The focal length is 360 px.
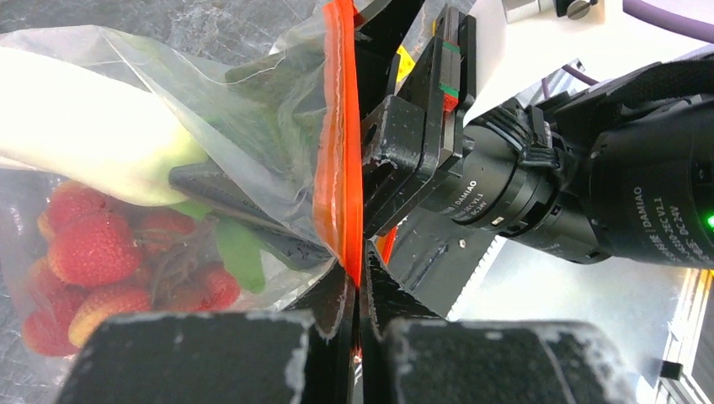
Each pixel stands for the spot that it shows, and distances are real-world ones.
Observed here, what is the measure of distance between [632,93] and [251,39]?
1.025 ft

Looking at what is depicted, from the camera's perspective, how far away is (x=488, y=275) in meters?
0.441

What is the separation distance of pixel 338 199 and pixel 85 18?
309mm

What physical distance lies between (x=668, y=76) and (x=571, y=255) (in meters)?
0.093

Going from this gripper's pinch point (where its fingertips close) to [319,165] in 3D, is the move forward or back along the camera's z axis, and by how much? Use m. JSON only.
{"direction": "back", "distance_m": 0.026}

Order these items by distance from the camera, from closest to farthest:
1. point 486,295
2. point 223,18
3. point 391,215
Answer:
point 391,215, point 223,18, point 486,295

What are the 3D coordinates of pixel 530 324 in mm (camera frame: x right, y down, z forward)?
(15, 11, 33)

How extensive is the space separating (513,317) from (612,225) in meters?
0.354

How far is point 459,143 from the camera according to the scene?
115 millimetres

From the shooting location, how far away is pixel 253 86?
0.600ft

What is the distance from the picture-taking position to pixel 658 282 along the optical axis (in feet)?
2.057

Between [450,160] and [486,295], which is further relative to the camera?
[486,295]

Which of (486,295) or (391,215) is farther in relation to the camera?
(486,295)

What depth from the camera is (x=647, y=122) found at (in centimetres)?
12.9

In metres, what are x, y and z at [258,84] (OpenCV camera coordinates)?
(-0.052, -0.060, 0.182)

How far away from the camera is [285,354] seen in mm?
32

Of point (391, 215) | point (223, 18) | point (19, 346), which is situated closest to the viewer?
point (391, 215)

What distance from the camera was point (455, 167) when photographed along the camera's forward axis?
0.382ft

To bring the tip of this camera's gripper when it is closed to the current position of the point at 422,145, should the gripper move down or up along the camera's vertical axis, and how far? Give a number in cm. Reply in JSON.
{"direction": "up", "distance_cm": 3.5}

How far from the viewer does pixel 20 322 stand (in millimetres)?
239

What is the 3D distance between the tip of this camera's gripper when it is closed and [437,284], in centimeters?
27.5

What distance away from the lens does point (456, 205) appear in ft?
0.524

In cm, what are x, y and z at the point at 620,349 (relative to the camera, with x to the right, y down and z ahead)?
(39.0, 22.1, 54.3)

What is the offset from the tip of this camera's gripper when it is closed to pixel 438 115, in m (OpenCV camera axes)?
(0.025, -0.045, -0.040)

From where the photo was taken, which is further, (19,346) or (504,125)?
(19,346)

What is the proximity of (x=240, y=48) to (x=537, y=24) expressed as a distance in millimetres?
301

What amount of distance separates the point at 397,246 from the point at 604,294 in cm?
37.7
